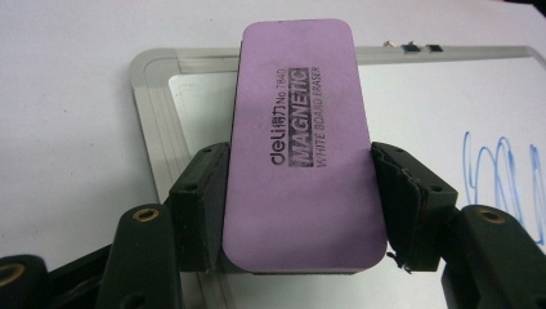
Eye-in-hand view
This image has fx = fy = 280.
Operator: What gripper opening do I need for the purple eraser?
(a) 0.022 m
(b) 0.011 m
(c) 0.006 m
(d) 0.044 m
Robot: (d) 0.044 m
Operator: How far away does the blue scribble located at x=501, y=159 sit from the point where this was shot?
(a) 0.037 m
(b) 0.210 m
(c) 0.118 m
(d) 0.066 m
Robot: (b) 0.210 m
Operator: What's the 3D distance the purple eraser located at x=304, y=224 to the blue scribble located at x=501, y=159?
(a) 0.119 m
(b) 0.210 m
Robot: (b) 0.210 m
